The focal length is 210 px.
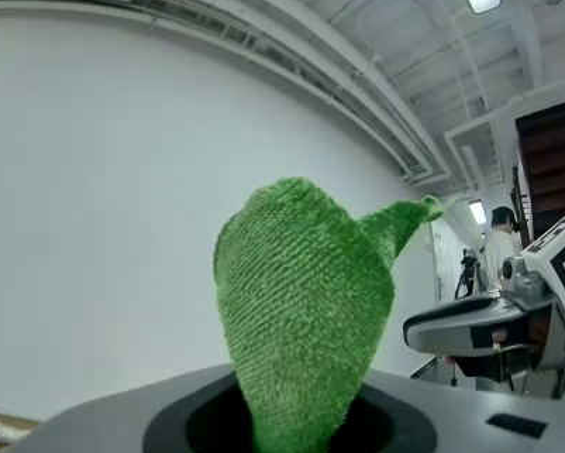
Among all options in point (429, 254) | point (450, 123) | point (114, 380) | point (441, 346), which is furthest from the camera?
point (429, 254)

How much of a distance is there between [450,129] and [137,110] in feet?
8.839

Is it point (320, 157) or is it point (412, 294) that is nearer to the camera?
point (320, 157)

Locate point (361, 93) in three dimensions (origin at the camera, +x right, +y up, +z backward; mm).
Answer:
(562, 979, -1403)

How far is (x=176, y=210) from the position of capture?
2.696 ft

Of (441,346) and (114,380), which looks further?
(114,380)

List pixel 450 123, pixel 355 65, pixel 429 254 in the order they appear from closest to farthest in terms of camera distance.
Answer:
pixel 355 65, pixel 450 123, pixel 429 254

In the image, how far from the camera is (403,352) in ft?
5.251

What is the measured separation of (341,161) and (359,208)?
0.386 m

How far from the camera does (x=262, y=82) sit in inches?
51.93

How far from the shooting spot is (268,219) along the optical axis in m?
0.063

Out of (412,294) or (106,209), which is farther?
(412,294)

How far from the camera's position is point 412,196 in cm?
236.7

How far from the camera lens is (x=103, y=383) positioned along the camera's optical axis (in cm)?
48.6

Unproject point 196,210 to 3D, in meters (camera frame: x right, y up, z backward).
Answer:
(-0.362, 0.071, -0.871)

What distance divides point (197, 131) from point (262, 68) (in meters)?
0.816

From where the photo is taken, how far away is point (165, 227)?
30.69 inches

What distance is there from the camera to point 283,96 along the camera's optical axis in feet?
4.600

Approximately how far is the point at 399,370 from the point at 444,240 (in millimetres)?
2274

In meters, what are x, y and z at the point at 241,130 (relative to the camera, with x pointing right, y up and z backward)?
(-0.220, 0.524, -1.118)

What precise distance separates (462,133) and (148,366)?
298.8 cm

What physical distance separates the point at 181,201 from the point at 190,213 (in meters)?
0.067

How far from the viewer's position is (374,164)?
1.936 metres
